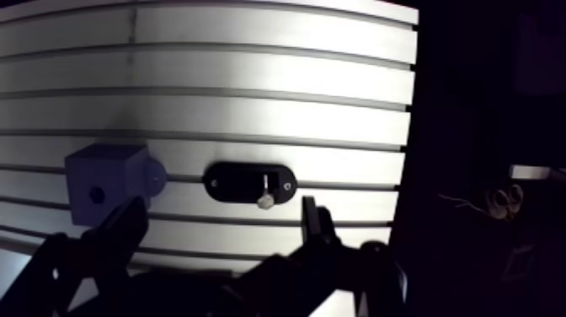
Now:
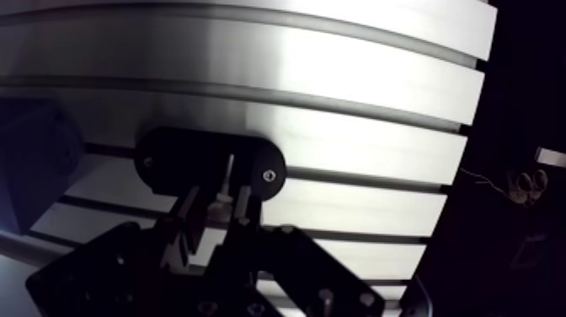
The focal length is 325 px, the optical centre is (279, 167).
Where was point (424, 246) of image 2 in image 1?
[390, 228]
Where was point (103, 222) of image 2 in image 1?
[174, 230]
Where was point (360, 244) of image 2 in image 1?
[346, 229]
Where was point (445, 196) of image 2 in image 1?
[397, 192]
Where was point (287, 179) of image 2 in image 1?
[298, 188]
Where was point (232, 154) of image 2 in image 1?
[265, 175]
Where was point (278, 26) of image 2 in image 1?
[285, 100]
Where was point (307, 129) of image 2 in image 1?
[307, 158]
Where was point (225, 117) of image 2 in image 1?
[259, 154]
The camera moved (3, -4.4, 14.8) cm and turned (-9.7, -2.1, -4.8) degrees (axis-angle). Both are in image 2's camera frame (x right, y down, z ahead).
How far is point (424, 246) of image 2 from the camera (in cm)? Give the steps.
Match in image 1: (390, 228)
Lens distortion: too large to triangulate
Depth ≈ 25.2 cm
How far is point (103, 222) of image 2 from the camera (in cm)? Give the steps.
Match in image 1: (174, 230)
Lens distortion: too large to triangulate
Depth ≈ 23.7 cm
